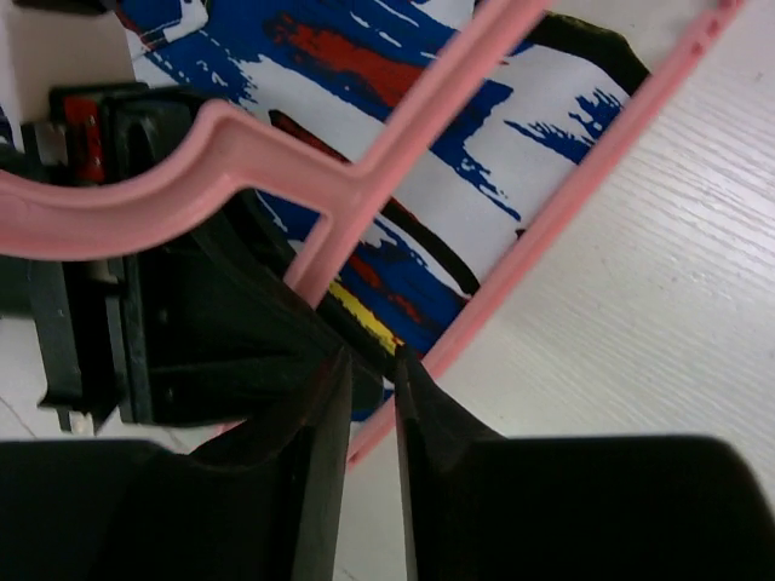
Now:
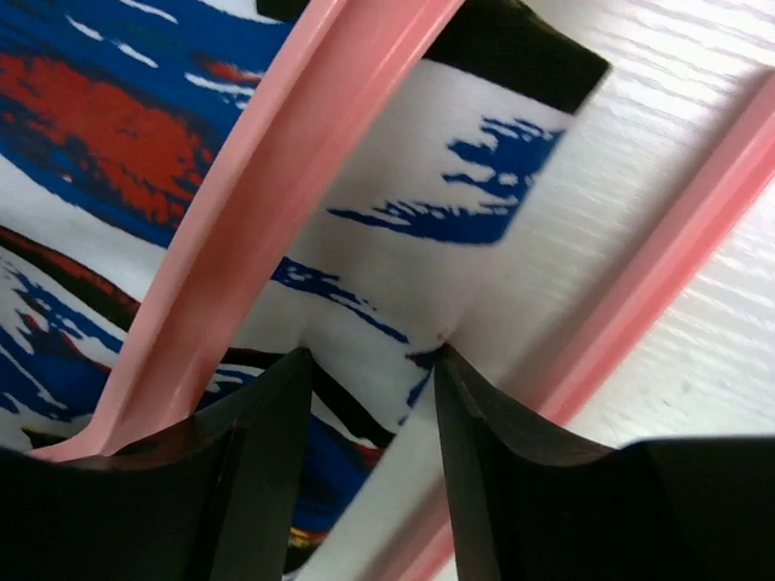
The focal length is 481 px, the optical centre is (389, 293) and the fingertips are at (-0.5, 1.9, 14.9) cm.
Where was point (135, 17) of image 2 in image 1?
[392, 19]
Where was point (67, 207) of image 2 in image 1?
[342, 103]
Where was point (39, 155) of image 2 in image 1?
[326, 76]
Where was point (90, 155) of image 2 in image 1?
[362, 78]
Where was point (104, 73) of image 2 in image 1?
[365, 44]
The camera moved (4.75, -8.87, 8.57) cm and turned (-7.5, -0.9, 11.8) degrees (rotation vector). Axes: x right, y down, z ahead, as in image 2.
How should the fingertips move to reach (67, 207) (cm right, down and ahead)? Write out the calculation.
Same point in image 1: (342, 103)
Lens distortion: small
Corrected for the turn = (342, 103) rotated by (7.5, 0.9, -11.8) degrees = (300, 41)
Disparity in x = 300 - 67 = 233 px
Pixels from centre = 300 - 389 = -89 px
Depth = (focal length × move right - pixels from centre × move ahead) / disparity = (481 × 4.75 - (-89) × 8.57) / 233 = (2284.75 - (-762.73)) / 233 = 3047.48 / 233 = 13.1 cm
Right of the camera ≈ -9.0 cm
Down from the camera ≈ -2.4 cm
Offset = (right, down, depth) - fingertips = (-9.0, -2.4, 13.1) - (-0.5, 1.9, 14.9) = (-8.5, -4.3, -1.8) cm
Between the fingers? no
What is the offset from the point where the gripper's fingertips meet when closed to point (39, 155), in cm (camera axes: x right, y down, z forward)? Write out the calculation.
Same point in image 1: (326, 76)
Lens distortion: small
Corrected for the turn = (326, 76) rotated by (7.5, 0.9, -11.8) degrees = (277, 15)
Disparity in x = 277 - 39 = 238 px
Pixels from centre = 277 - 389 = -112 px
Depth = (focal length × move right - pixels from centre × move ahead) / disparity = (481 × 4.75 - (-112) × 8.57) / 238 = (2284.75 - (-959.84)) / 238 = 3244.59 / 238 = 13.6 cm
Right of the camera ≈ -10.1 cm
Down from the camera ≈ -4.0 cm
Offset = (right, down, depth) - fingertips = (-10.1, -4.0, 13.6) - (-0.5, 1.9, 14.9) = (-9.6, -5.9, -1.3) cm
Between the fingers? no
